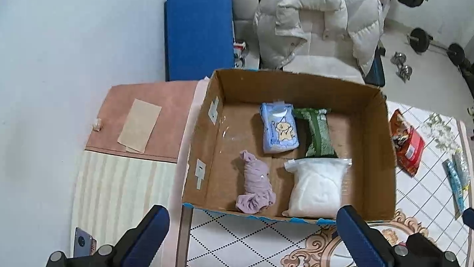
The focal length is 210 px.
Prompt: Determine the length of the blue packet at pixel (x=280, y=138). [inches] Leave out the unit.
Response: 3.9

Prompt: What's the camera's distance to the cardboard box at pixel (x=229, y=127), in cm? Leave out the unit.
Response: 42.7

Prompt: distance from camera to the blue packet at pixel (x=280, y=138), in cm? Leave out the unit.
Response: 38.5

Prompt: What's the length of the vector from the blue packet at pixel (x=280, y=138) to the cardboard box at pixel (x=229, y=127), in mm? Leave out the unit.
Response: 113

